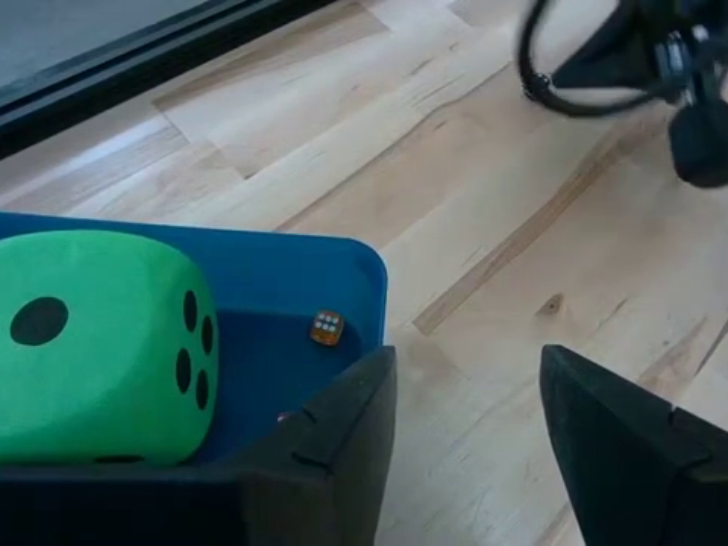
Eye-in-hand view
What is the current distance between the fingertips and the orange-red die @ (326,325)?
A: 3.4 centimeters
B: 7.2 centimeters
C: 15.0 centimeters
C
What's the horizontal offset of the big green die @ (78,319) from the tool tip in this view?
A: left 12.8 centimeters
B: right 12.8 centimeters
A
how far ahead of the gripper tips is the big green die @ (78,319) along its axis
A: 5.3 centimeters
B: 7.6 centimeters
A
